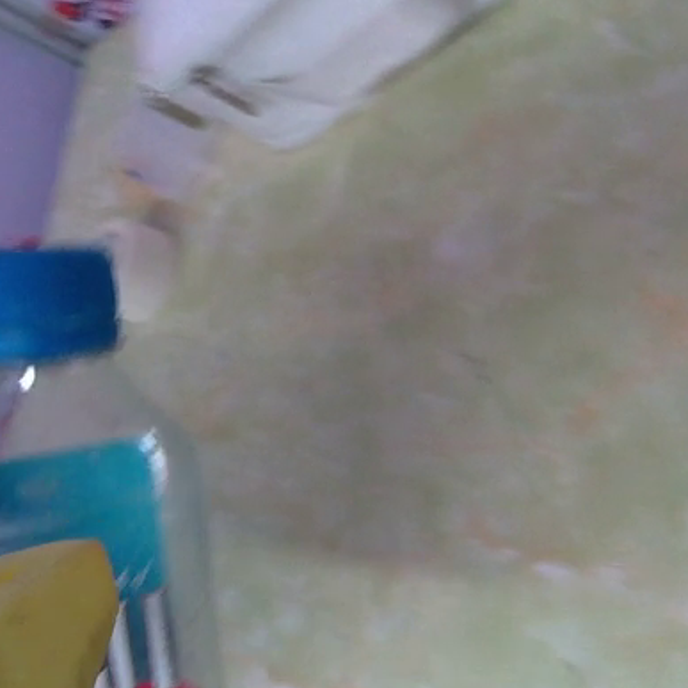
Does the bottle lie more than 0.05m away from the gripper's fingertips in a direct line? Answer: Yes.
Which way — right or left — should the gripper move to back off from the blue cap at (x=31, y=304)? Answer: right
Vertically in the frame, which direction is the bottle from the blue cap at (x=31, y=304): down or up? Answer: down
